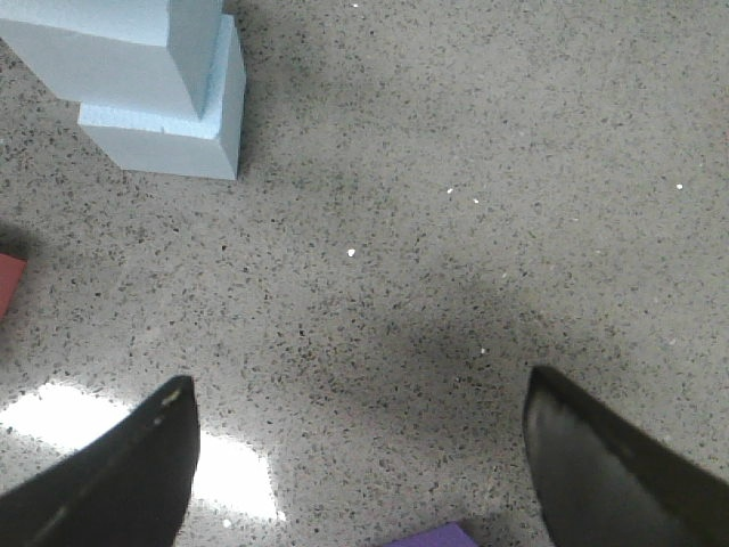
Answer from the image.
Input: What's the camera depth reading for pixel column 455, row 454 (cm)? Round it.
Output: Maybe 29 centimetres.
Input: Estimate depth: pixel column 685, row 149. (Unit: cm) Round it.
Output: Roughly 34 centimetres from the viewpoint.
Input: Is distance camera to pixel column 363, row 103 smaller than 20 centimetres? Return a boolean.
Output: False
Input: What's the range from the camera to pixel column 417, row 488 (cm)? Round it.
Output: Its depth is about 29 centimetres.
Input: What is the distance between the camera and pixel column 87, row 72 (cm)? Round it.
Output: It's 21 centimetres away.
